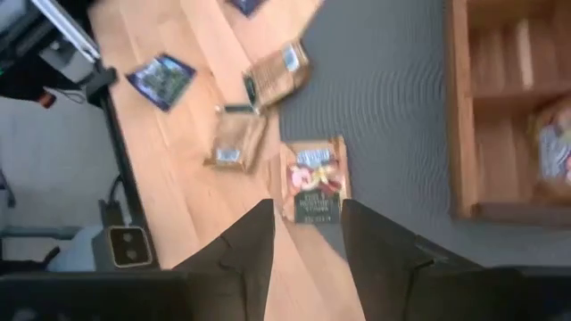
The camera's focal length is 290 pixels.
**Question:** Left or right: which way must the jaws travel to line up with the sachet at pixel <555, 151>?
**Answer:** Right

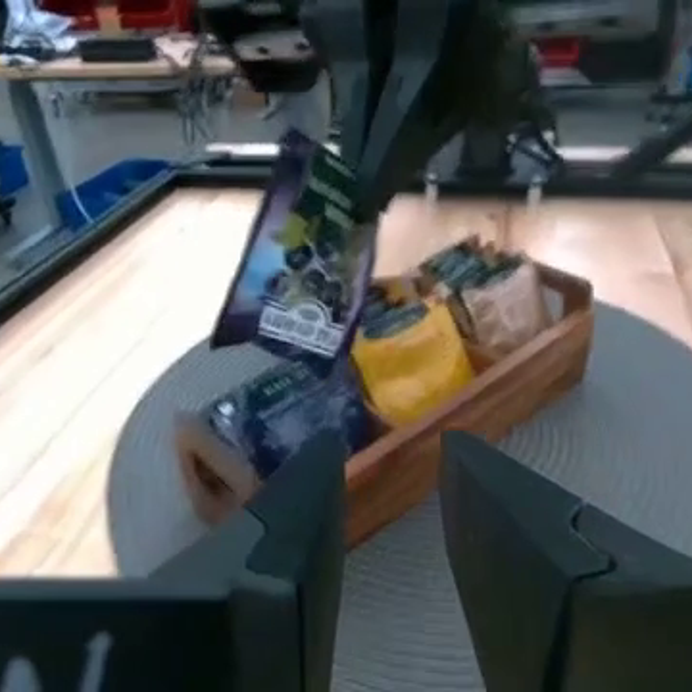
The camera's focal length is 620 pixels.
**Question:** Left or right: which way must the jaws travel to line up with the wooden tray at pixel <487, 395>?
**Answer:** Right

